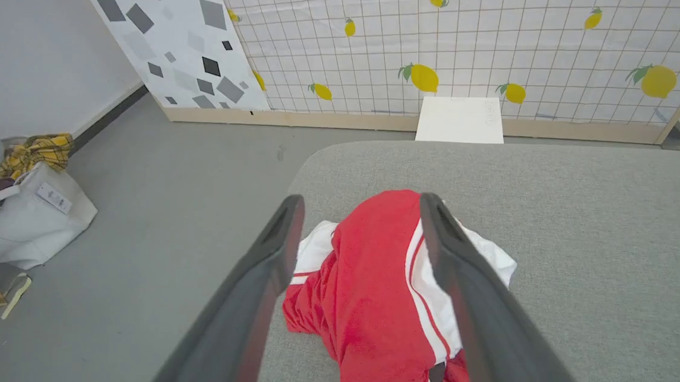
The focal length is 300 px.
- the surface at (182, 112)/the white bag seen at (26, 218) farther from lens: The surface at (182, 112).
- the surface at (193, 115) depth estimate: 50.2 in.
- 3D dist the surface at (243, 159) to the white bag seen at (26, 218): 25.7 in.
- depth to the white box seen at (460, 120): 31.4 in.
